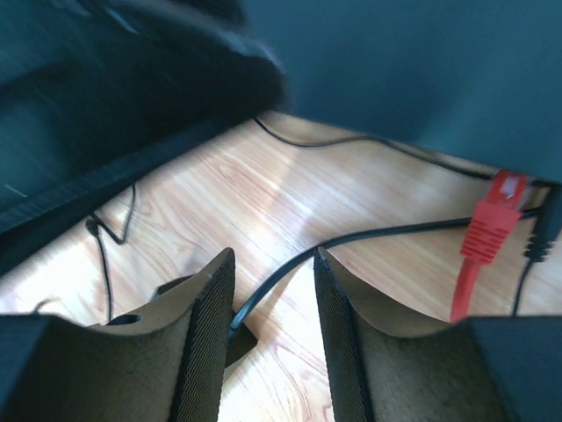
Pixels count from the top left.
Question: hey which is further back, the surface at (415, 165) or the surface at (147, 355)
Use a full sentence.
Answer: Ranking the surface at (415, 165) and the surface at (147, 355) by depth, the farther comes out as the surface at (415, 165).

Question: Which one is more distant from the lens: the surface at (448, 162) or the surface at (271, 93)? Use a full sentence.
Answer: Seen from the camera, of the surface at (448, 162) and the surface at (271, 93) the further one is the surface at (448, 162).

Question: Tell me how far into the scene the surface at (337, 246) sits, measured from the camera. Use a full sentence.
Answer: The distance from the camera to the surface at (337, 246) comes out to 6.6 inches.

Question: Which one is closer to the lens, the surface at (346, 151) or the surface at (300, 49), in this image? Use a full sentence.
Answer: Comparing the surface at (346, 151) and the surface at (300, 49), the smaller distance from the camera belongs to the surface at (300, 49).

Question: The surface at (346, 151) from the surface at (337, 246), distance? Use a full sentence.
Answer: As the crow flies, the surface at (346, 151) to the surface at (337, 246) is 1.8 inches.

